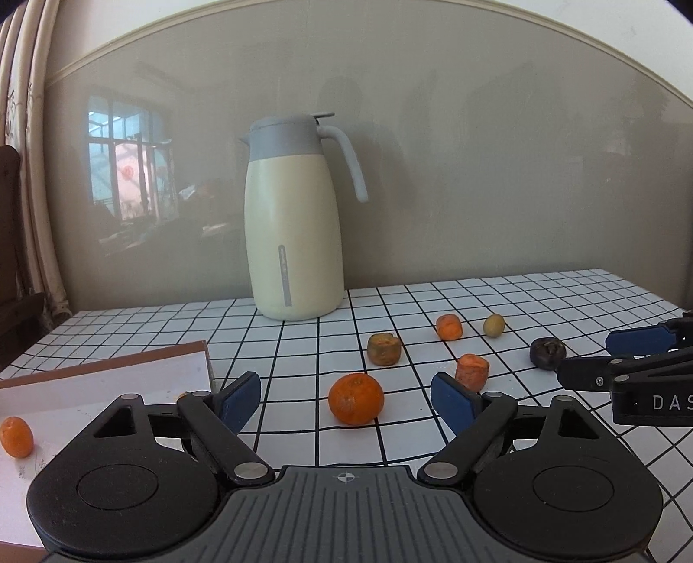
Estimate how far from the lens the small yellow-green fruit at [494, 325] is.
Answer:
The camera is 13.5 in from the small yellow-green fruit at [494, 325].
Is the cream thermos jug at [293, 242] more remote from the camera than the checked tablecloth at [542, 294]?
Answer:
no
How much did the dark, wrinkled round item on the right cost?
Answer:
I can't tell its price from the photo.
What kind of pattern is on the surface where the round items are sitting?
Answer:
A white grid with black lines
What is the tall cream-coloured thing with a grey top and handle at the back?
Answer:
A thermos jug
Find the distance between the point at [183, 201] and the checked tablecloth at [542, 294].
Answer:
Looks like 24.7 in.
